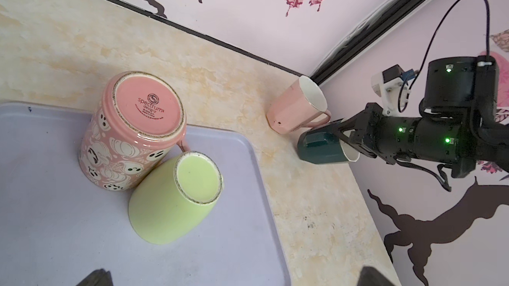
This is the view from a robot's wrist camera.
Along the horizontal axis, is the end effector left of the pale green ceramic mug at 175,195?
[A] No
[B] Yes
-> [A]
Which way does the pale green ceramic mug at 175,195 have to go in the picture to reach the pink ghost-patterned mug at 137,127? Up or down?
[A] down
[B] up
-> [B]
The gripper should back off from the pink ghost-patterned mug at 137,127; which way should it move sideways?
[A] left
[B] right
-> [B]
